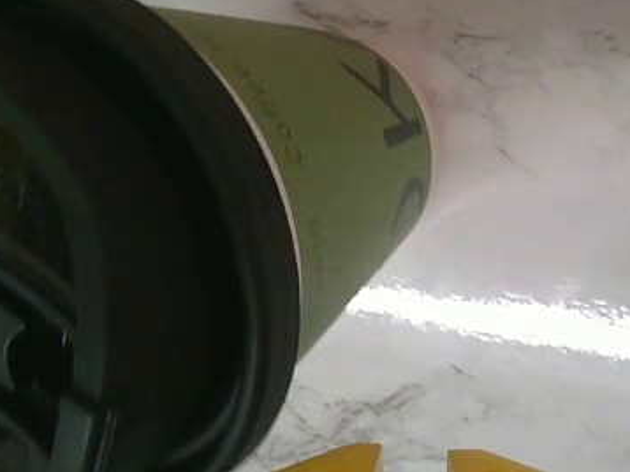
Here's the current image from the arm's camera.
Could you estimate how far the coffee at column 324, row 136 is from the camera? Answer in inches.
About 4.6 in.

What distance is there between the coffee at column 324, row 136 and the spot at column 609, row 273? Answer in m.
About 0.100 m.

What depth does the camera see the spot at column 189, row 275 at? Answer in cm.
About 9.2 cm.

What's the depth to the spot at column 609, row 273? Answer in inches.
About 6.9 in.

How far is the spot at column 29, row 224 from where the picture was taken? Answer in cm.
About 9.0 cm.

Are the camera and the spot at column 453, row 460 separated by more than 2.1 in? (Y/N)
Y.

